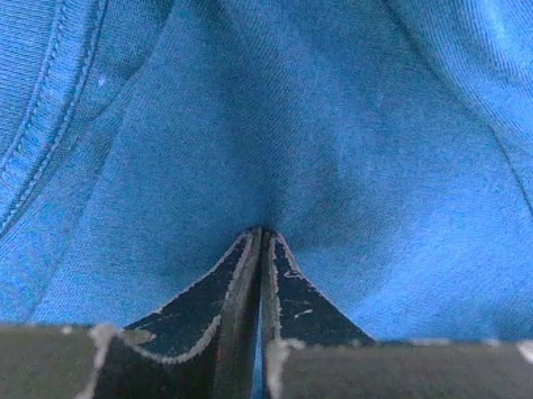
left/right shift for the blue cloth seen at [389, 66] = 3.4 cm to the right
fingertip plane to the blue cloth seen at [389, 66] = 2.6 cm
